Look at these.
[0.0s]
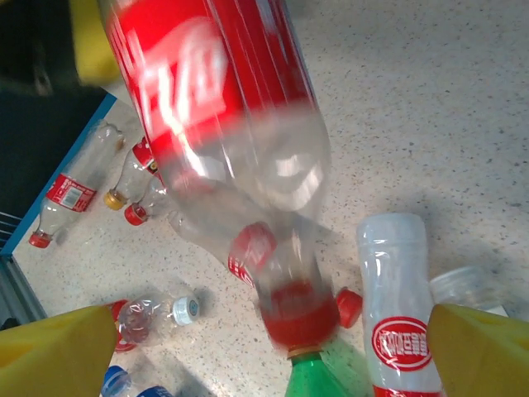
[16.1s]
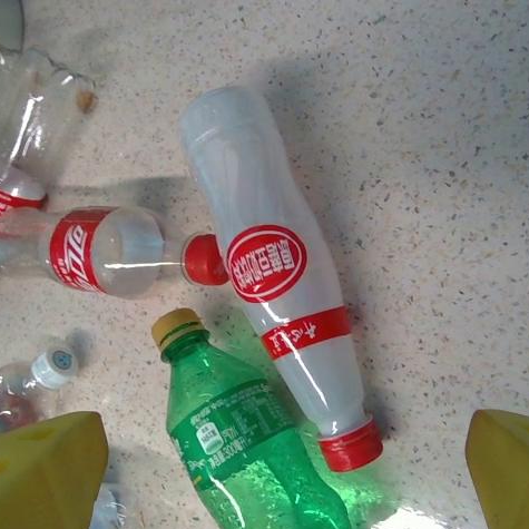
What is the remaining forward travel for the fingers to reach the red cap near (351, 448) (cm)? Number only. 8.0
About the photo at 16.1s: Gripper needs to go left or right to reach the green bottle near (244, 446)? left
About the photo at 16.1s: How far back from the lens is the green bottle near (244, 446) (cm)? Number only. 20.8
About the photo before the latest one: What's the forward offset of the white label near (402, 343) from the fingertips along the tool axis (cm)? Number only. 9.1
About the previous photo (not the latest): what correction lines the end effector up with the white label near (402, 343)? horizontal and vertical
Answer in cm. right 9.5 and down 11.7
